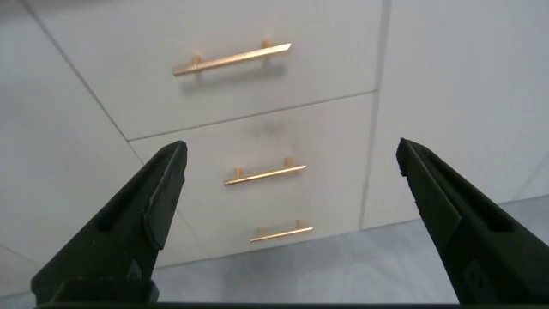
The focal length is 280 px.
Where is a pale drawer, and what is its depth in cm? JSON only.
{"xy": [124, 39], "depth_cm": 34.1}
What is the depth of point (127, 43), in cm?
34.5
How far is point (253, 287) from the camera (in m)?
0.81
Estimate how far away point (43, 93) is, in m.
0.38
